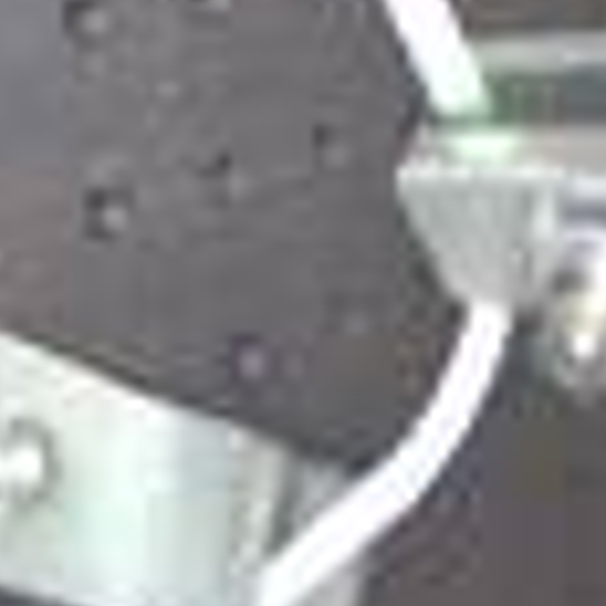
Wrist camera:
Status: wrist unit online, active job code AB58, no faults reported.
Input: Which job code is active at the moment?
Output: AB58
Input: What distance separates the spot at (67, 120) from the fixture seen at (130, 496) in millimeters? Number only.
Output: 48
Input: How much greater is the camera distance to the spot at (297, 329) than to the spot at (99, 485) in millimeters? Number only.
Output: 29
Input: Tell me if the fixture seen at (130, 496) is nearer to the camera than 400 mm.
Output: Yep.
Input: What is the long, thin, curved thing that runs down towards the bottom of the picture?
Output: It looks like a cable or a piece of flexible tubing.
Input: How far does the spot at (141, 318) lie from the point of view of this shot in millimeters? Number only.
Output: 184
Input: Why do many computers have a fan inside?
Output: The fan moves air over the parts to stop them from overheating.
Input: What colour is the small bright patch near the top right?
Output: It is bright green.
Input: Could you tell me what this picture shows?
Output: It is a blurry close-up of a white cable passing through a pale metal clamp-like part, with a dark surface dotted with small holes or dimples behind it and another metal piece at the lower left.
